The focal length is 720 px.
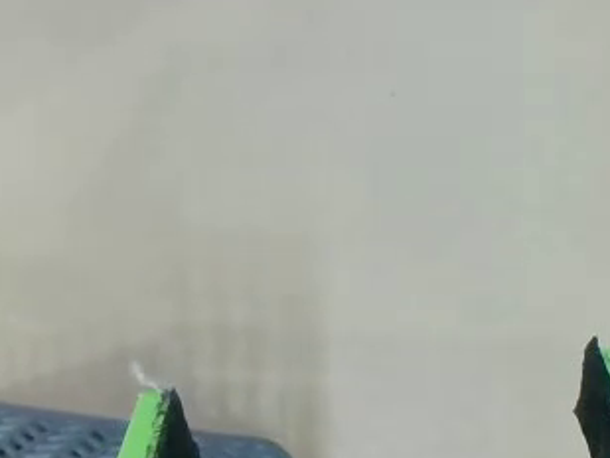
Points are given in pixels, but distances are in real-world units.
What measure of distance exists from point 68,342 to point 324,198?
0.493 ft

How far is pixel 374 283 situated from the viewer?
317 millimetres

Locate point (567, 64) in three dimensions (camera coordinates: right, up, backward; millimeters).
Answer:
(112, 71, -289)

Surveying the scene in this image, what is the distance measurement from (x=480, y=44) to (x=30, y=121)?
0.706 ft

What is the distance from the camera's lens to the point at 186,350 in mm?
336

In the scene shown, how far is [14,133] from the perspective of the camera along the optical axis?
1.098 ft

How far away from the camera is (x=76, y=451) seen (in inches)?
12.14

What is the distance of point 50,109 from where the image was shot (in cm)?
33.0

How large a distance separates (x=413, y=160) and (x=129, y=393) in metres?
0.179

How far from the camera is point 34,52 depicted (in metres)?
0.327

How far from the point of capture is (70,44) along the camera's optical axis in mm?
323

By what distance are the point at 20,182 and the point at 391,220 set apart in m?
0.183

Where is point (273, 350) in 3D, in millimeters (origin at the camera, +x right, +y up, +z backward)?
(-15, -56, -329)

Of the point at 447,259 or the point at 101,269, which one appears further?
the point at 101,269

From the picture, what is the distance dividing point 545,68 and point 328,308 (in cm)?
14.4

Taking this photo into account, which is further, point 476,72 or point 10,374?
point 10,374

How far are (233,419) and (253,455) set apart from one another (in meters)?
0.023

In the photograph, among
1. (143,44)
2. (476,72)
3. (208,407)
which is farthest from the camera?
(208,407)

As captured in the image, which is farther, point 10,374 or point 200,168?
point 10,374

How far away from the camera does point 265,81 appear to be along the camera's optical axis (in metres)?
0.311

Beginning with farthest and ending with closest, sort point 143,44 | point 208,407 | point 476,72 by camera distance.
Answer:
point 208,407, point 143,44, point 476,72

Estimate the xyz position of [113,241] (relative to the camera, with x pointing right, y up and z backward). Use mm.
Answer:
(-92, -6, -334)

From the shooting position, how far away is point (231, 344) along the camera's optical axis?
13.08 inches
